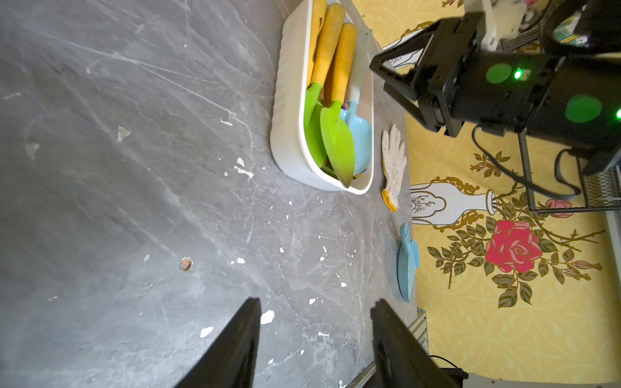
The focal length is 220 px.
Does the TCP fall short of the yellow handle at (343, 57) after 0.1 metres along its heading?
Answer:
Yes
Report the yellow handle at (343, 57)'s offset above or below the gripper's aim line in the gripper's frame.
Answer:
Up by 0.103 metres
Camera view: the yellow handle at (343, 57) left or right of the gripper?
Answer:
Right
